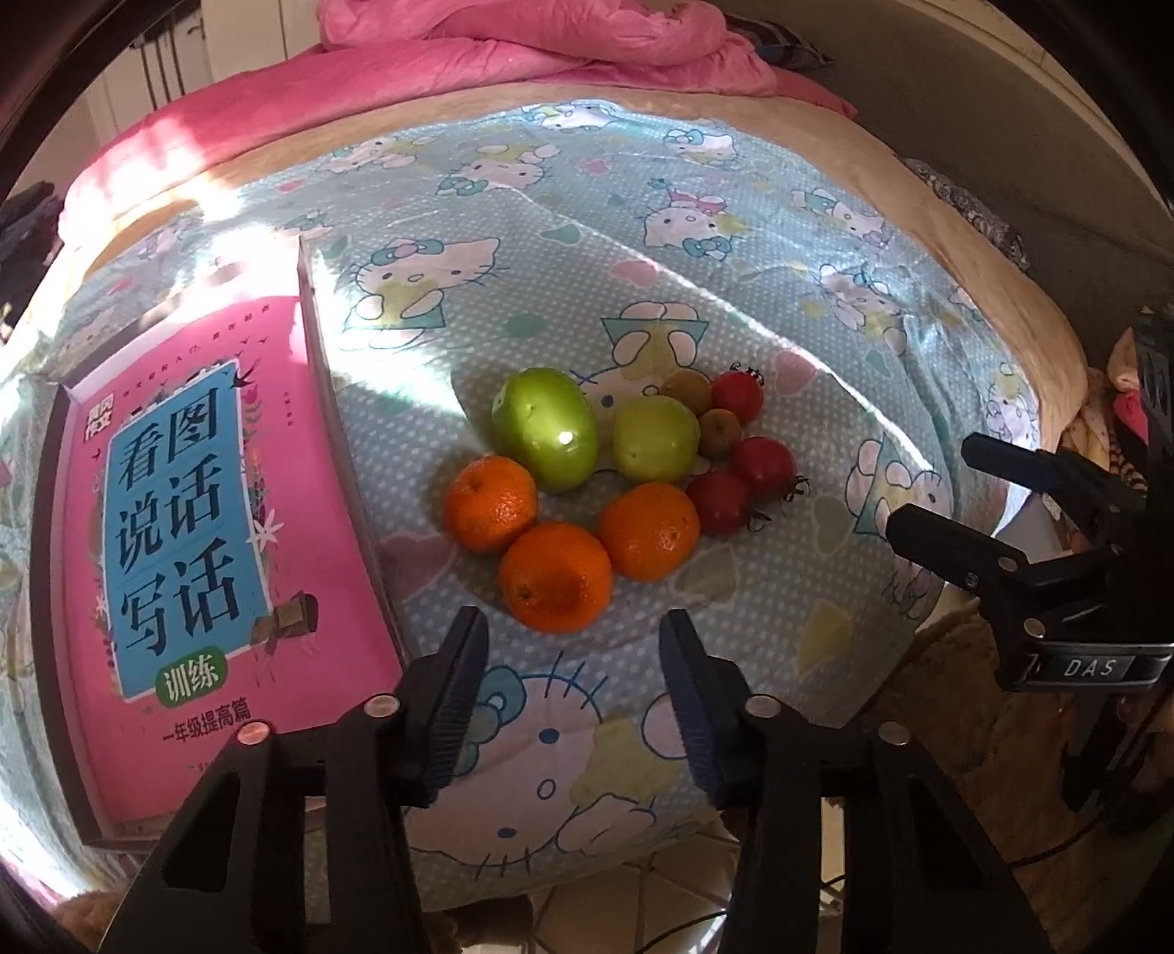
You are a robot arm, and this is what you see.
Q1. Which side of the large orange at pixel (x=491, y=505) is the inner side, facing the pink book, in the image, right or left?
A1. Left

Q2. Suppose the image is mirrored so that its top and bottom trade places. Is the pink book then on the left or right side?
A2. Left

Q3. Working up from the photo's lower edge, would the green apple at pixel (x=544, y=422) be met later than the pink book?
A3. Yes

